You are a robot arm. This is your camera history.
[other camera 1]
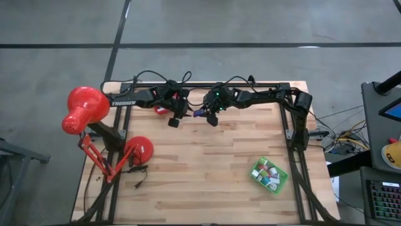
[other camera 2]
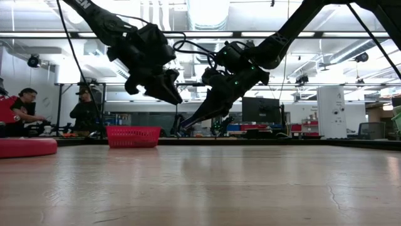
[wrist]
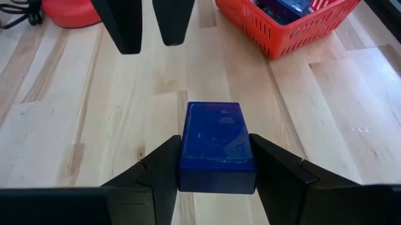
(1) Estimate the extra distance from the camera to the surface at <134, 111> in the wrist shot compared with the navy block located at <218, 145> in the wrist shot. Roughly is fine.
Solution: 12 cm.
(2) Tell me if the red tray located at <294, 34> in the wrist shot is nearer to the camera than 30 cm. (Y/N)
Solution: Y.
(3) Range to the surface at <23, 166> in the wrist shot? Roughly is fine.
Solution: 20 cm.
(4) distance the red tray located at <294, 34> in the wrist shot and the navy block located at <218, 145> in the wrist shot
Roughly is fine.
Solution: 16 cm.
